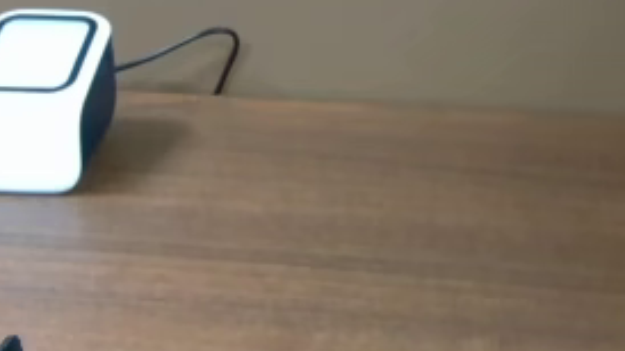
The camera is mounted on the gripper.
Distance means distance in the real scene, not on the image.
direct distance pixel (402, 112)–pixel (382, 206): 14.8 cm.
depth at pixel (612, 108): 62.1 cm.
pixel (402, 112) camera depth: 61.2 cm.
pixel (217, 272) depth: 42.6 cm.
pixel (140, 313) camera distance: 39.6 cm.
pixel (322, 142) range from camera: 56.5 cm.
pixel (382, 206) distance from viewpoint: 48.6 cm.
